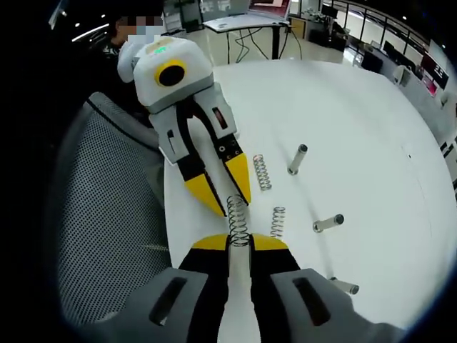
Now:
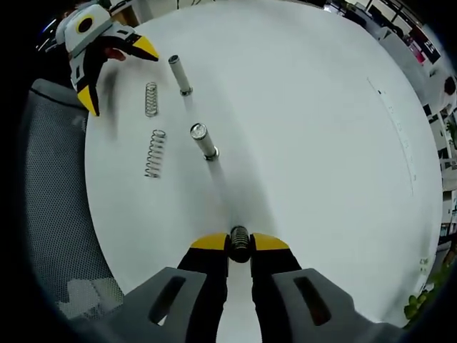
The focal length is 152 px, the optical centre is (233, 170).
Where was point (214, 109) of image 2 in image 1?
[318, 190]
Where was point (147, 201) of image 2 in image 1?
hidden
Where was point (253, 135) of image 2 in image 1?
[343, 212]
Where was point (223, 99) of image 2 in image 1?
[323, 182]
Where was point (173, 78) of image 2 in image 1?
[277, 152]
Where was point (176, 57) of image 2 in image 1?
[306, 145]
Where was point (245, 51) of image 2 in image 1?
[327, 132]
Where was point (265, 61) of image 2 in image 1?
[342, 144]
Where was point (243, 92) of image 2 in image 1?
[335, 176]
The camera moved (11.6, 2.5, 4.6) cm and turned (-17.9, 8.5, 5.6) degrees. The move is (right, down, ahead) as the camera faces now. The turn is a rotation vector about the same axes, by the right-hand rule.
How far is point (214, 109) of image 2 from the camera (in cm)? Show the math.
Match in image 1: (318, 190)
Lens distortion: too large to triangulate
Estimated depth ≈ 16.5 cm
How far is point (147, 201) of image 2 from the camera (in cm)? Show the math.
Match in image 1: hidden, so can't triangulate
Estimated depth ≈ 14.5 cm
